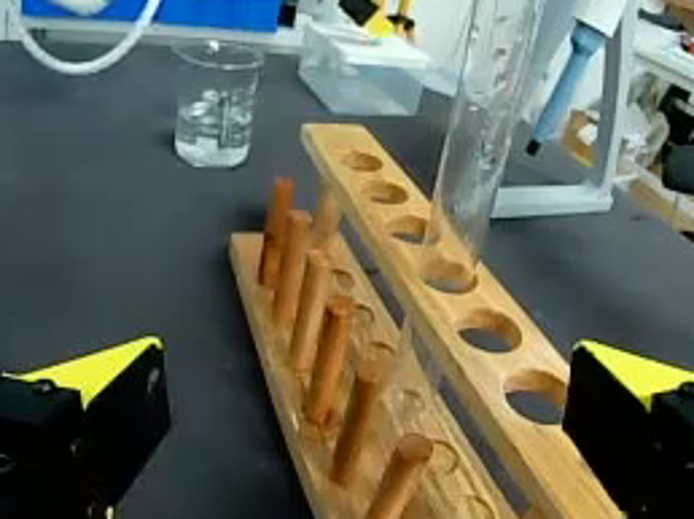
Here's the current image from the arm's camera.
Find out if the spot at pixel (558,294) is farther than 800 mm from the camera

Nope

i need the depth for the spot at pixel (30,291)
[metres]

0.267 m

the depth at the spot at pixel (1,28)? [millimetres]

1458 mm

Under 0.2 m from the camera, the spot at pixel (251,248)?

Nope

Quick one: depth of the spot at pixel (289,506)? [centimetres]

20.3 cm

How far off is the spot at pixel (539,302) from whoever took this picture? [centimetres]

34.1 cm

